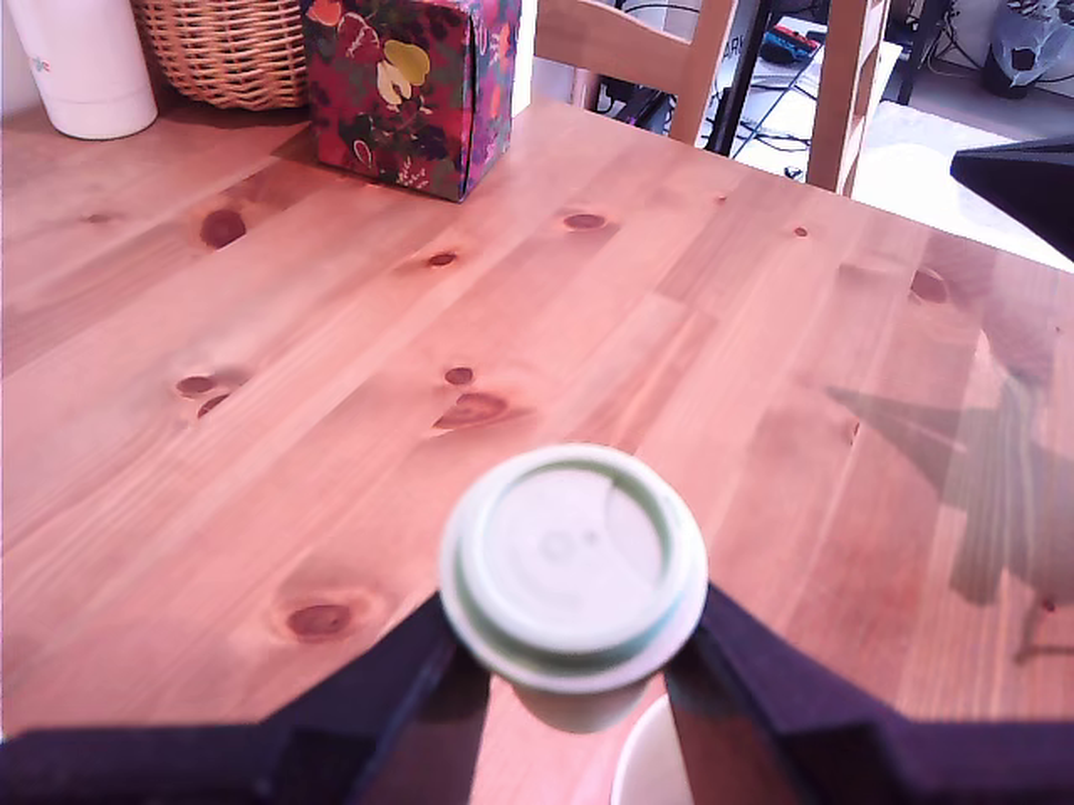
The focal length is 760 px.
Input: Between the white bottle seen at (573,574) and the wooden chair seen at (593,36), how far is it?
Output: Straight line: 804 mm.
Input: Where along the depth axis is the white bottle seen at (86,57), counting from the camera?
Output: Maybe 489 mm.
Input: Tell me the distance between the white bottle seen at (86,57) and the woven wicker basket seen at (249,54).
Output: Roughly 100 mm in a straight line.
